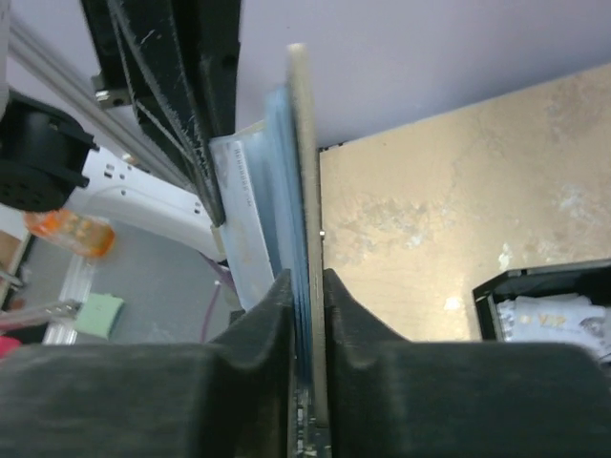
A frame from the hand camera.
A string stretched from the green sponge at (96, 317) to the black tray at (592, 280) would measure 802 millimetres.
